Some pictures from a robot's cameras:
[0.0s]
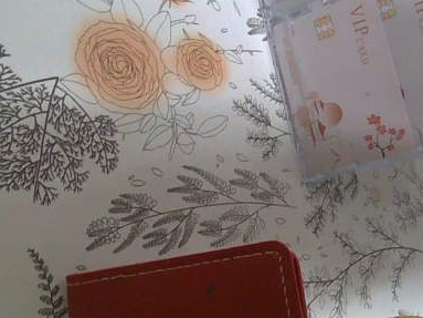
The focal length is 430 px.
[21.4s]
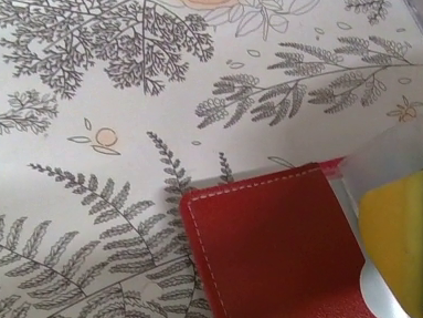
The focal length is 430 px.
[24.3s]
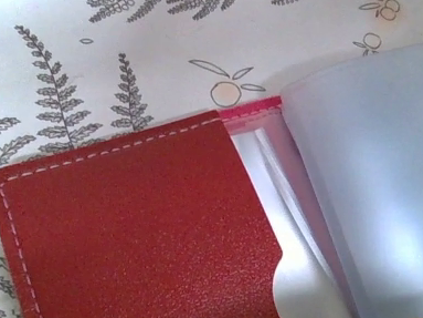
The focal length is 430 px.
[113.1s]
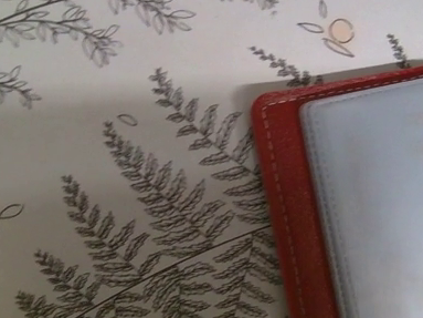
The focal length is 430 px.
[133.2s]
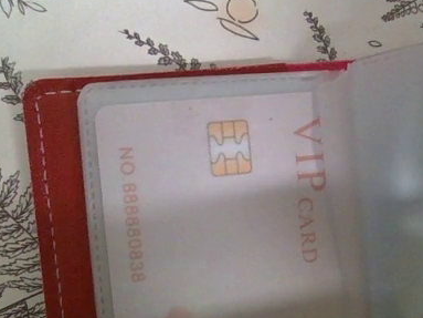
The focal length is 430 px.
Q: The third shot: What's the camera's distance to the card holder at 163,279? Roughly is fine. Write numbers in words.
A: nine centimetres
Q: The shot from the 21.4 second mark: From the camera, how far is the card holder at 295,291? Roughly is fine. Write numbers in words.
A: fourteen centimetres
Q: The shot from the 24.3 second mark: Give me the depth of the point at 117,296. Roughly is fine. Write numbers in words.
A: nine centimetres
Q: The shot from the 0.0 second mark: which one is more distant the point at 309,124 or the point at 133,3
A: the point at 309,124
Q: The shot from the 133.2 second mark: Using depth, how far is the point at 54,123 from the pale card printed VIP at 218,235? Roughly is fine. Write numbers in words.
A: four centimetres
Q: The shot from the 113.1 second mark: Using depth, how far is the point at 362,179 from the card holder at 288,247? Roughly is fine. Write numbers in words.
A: three centimetres
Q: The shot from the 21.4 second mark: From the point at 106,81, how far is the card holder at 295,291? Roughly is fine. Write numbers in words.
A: ten centimetres
